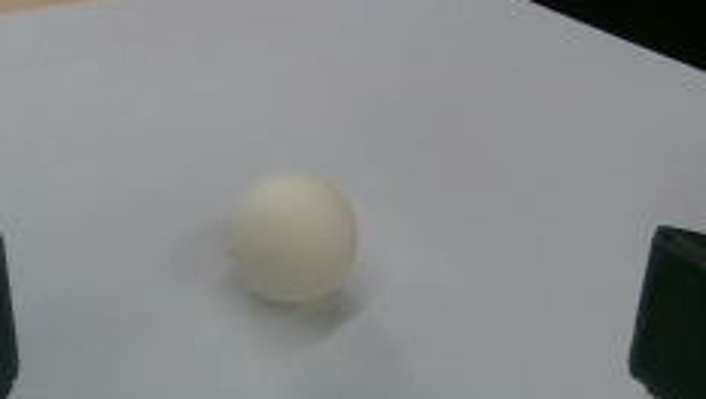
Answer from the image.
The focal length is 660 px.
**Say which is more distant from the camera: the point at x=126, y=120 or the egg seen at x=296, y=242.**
the point at x=126, y=120

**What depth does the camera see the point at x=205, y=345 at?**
around 19 centimetres

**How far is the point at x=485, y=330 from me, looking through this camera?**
around 22 centimetres

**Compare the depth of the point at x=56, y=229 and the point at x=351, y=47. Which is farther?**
the point at x=351, y=47

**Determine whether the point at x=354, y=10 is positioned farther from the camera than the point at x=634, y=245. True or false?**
true

